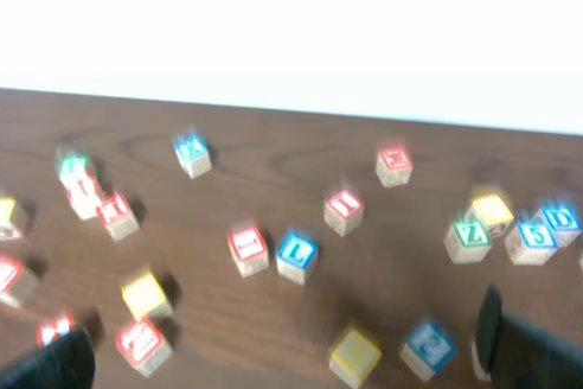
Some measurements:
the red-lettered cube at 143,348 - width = 0.04 m
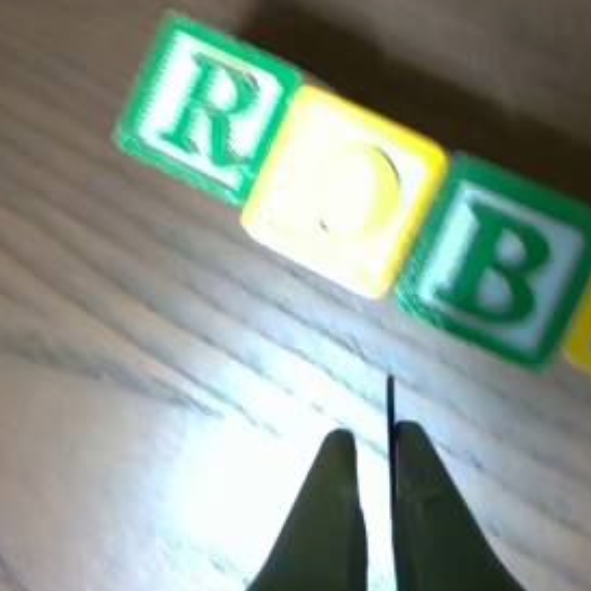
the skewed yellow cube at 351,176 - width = 0.03 m
